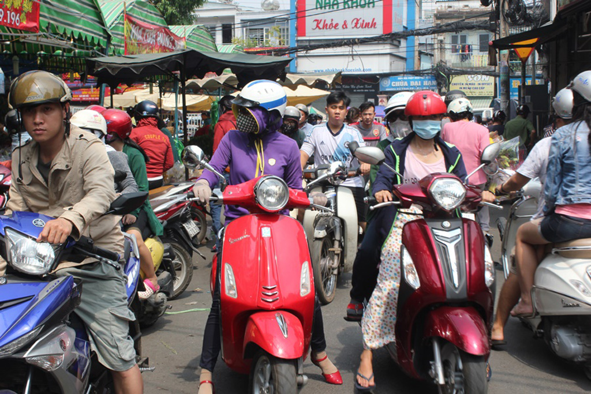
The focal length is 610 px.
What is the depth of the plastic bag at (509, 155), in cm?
497.7
